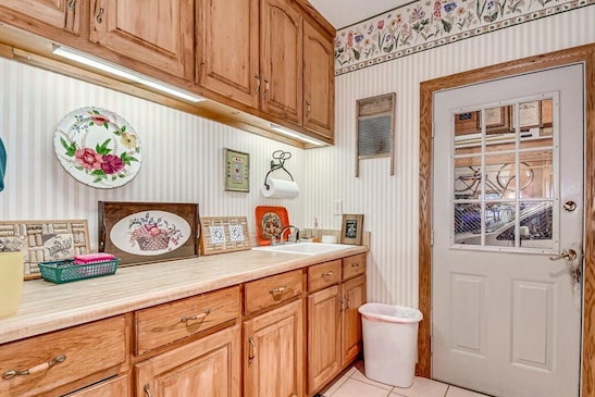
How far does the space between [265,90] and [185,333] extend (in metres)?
1.42

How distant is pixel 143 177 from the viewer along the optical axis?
175 cm

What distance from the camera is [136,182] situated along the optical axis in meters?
1.72

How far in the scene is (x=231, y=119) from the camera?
7.15 feet

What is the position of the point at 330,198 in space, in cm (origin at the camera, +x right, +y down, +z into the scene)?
(29, 0, 275)

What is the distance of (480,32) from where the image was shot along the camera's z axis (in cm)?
208

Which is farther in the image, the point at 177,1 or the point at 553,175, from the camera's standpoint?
the point at 553,175

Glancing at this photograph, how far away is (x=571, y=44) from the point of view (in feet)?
5.84

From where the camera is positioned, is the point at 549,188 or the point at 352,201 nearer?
the point at 549,188

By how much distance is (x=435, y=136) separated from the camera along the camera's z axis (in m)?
2.23

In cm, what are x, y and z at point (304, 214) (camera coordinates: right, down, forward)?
(6, 15, 288)

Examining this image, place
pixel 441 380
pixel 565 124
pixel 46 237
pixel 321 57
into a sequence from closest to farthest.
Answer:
pixel 46 237 < pixel 565 124 < pixel 441 380 < pixel 321 57

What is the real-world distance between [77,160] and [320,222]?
1.80 metres

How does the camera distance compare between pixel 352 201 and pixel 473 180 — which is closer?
pixel 473 180

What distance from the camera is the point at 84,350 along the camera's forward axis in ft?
3.06

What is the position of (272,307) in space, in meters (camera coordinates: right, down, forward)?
(-0.12, 0.54, 1.60)

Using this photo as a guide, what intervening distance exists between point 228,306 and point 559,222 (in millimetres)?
1926

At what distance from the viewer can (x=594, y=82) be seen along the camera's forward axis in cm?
170

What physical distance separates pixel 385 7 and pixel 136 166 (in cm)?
209

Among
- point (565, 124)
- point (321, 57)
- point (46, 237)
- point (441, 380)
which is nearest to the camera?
point (46, 237)

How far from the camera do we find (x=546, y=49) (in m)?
1.85

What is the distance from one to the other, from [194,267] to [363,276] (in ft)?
4.58

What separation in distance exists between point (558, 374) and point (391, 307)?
1.03m
